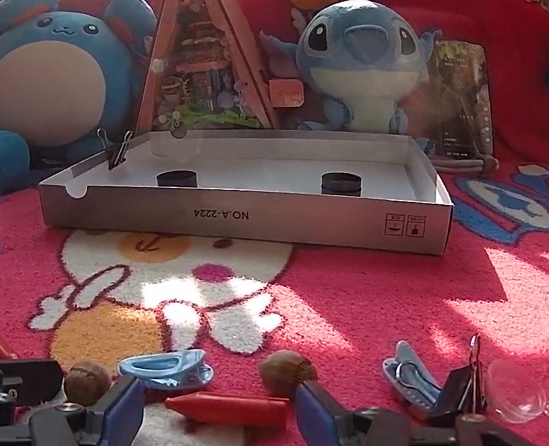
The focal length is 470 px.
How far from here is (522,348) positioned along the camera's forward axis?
0.678ft

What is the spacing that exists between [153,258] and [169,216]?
0.039 metres

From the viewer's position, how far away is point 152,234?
0.327m

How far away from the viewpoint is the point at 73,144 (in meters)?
0.521

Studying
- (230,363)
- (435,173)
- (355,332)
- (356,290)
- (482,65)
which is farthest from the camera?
(482,65)

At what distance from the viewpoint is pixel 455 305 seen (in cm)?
24.6

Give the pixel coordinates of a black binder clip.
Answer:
(460,383)

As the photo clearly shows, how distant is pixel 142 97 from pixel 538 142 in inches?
19.91

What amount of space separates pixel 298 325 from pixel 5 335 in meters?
0.152

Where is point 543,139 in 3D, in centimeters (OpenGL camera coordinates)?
(36.3, 12.0, -55.4)

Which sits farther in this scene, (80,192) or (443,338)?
(80,192)

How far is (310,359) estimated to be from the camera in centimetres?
20.5

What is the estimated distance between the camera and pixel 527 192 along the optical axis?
0.431m

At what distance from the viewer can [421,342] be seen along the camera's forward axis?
0.217m

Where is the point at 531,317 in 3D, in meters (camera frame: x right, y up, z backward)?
(0.144, -0.048, -0.230)

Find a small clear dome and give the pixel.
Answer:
(517, 395)

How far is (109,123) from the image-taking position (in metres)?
0.527

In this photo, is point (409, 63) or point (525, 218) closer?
point (525, 218)

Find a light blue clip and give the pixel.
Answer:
(167,367)

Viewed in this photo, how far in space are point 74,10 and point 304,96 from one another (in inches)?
12.49
